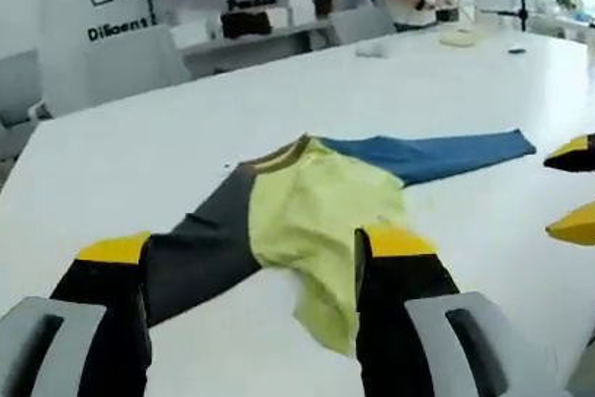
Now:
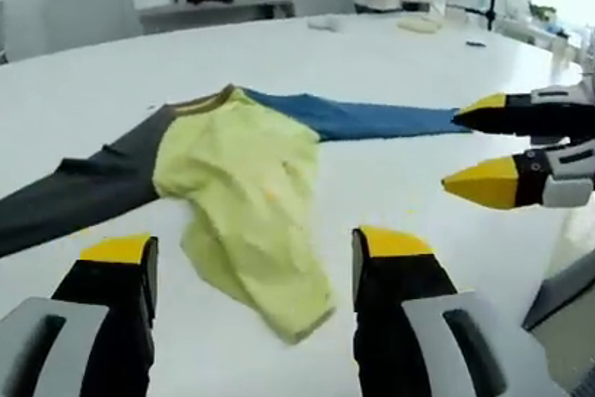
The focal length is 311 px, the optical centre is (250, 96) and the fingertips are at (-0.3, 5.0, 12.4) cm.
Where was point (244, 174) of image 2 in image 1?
[343, 234]
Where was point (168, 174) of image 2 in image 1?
[267, 243]
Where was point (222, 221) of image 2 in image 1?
[340, 290]
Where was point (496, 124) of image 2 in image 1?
[580, 164]
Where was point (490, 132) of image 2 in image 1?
[574, 170]
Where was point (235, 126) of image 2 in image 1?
[323, 182]
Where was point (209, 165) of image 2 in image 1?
[310, 232]
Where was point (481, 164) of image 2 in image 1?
[578, 209]
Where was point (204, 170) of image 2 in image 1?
[307, 237]
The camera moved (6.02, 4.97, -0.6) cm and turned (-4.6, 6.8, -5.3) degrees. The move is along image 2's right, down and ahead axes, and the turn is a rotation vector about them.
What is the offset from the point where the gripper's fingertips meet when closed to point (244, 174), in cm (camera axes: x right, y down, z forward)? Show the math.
In image 1: (343, 234)
Lens distortion: too large to triangulate
Depth by eye ≈ 30.1 cm
Right of the camera ≈ -0.7 cm
Down from the camera ≈ 7.7 cm
From the fingertips = (right, down, depth) - fingertips = (-0.7, 7.7, 30.1) - (-0.3, 5.0, 12.4) = (-0.4, 2.7, 17.7) cm
If I closed now, would that point be between the fingertips? no
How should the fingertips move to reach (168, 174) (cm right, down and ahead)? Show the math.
In image 1: (267, 243)
Lens distortion: too large to triangulate
Depth by eye ≈ 34.5 cm
Right of the camera ≈ -9.6 cm
Down from the camera ≈ 9.1 cm
From the fingertips = (right, down, depth) - fingertips = (-9.6, 9.1, 34.5) - (-0.3, 5.0, 12.4) = (-9.3, 4.1, 22.1) cm
If I closed now, would that point be between the fingertips? no
